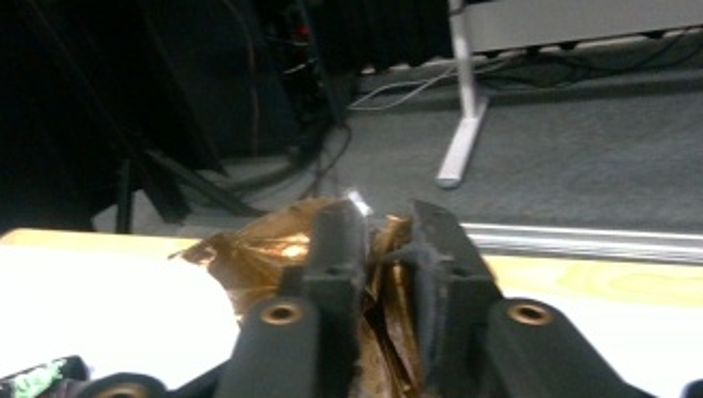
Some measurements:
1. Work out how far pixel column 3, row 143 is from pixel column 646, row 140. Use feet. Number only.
5.9
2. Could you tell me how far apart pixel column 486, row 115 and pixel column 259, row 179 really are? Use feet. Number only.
2.8
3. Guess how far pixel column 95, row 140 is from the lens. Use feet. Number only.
4.9
